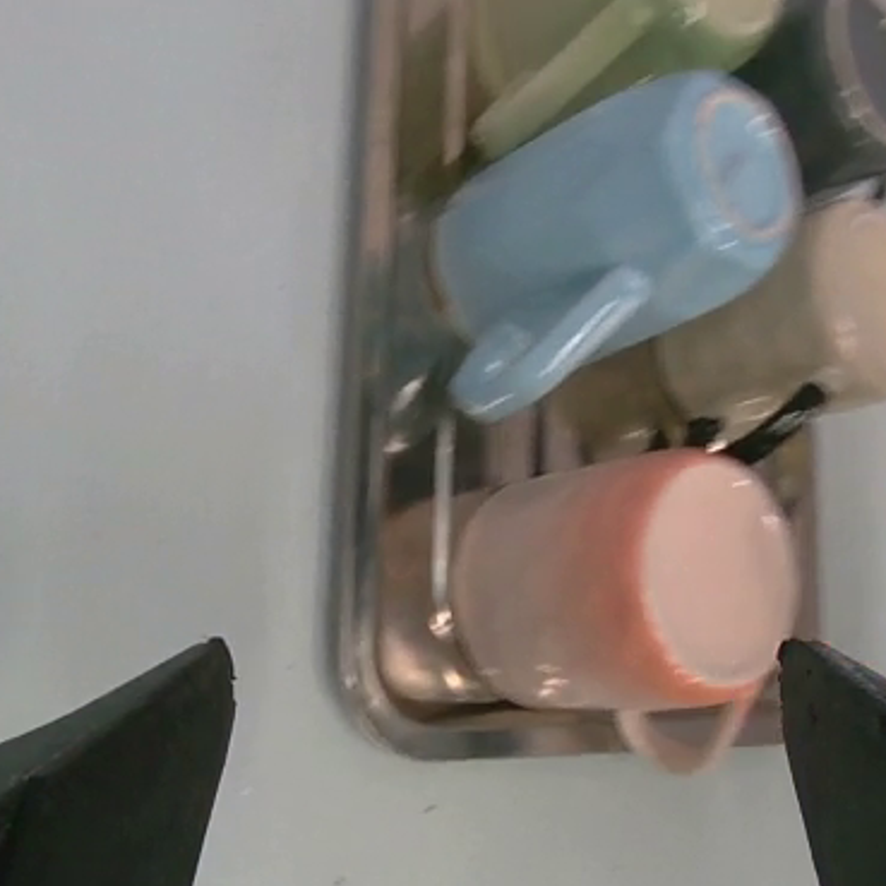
In the picture, would the metal tray at (416, 467) be moved right or left to get to the blue mug?
A) right
B) left
Answer: A
Considering only the vertical axis of the image, is the metal tray at (416, 467) down or up from the blue mug?
A) up
B) down
Answer: B
